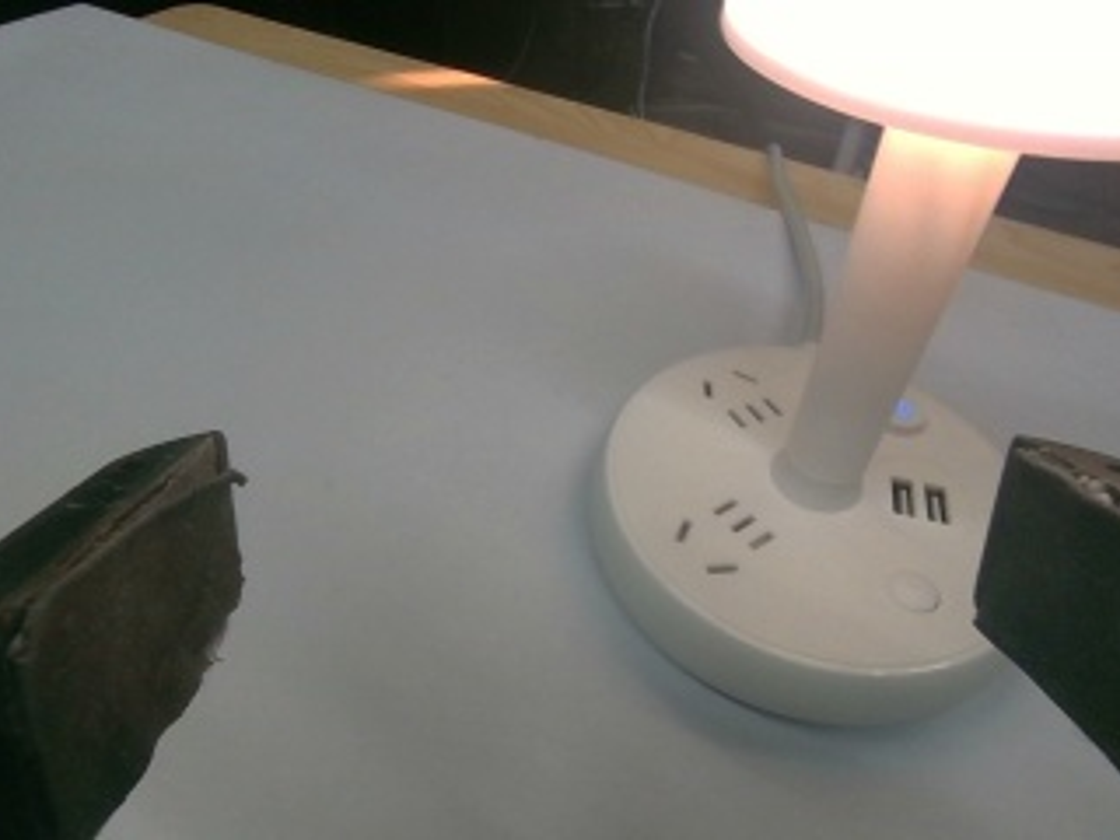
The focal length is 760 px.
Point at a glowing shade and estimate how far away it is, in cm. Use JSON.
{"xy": [1013, 61], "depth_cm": 11.3}
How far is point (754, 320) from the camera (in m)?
0.305
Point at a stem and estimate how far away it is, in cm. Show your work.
Pixel: (890, 281)
Endpoints: (829, 304), (929, 337)
Span in pixels = √((929 − 829)² + (337 − 304)²) = 105 px
Physical span ≈ 2.1 cm
Depth = focal length × physical span ÷ span in pixels = 760 × 2.1 ÷ 105 = 15.2 cm
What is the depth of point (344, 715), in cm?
18.7
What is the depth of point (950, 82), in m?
0.115
